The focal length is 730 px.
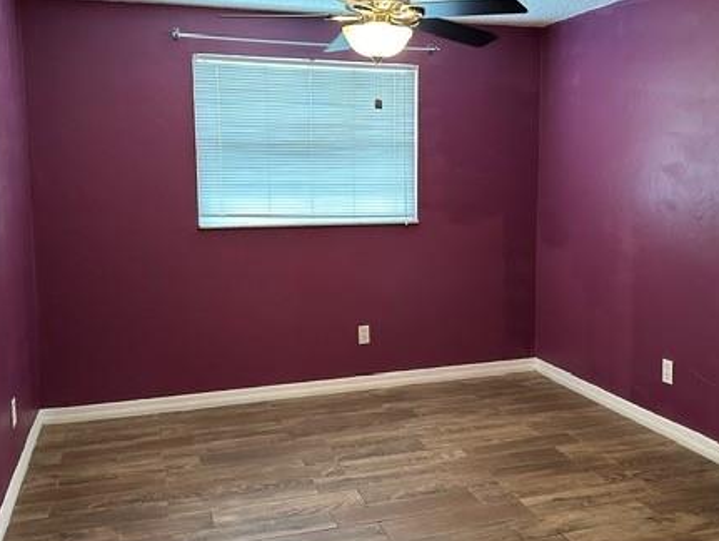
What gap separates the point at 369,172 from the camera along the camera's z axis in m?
4.45

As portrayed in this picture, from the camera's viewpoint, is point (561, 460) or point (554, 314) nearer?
point (561, 460)

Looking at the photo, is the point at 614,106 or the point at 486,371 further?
the point at 486,371

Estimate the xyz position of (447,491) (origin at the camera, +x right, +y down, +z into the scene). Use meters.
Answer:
(0.38, 0.94, 3.13)

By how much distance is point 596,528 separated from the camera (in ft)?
9.18

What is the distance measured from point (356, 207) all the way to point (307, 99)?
713 mm

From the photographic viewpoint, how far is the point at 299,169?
430cm

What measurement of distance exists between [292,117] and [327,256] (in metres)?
0.85

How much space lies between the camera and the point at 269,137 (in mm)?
4223

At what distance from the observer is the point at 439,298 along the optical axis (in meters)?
4.65

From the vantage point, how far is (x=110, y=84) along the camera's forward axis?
3.90 meters

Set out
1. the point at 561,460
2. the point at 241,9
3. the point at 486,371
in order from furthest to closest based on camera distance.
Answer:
the point at 486,371 > the point at 241,9 > the point at 561,460

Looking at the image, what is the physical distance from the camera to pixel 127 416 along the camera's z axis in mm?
4113

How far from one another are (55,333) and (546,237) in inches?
118

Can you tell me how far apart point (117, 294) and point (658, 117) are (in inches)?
120

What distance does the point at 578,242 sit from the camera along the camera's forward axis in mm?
4379

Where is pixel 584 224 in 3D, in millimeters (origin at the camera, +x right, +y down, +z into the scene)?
(1349, -276, 4299)

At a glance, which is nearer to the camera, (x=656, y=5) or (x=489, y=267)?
(x=656, y=5)

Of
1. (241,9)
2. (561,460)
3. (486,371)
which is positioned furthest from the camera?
(486,371)

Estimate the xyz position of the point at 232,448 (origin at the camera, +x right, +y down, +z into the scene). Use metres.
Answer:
(-0.62, 0.87, 3.65)

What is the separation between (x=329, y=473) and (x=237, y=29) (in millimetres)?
2450

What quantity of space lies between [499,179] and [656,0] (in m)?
1.45

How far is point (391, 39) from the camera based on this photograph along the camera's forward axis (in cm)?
276
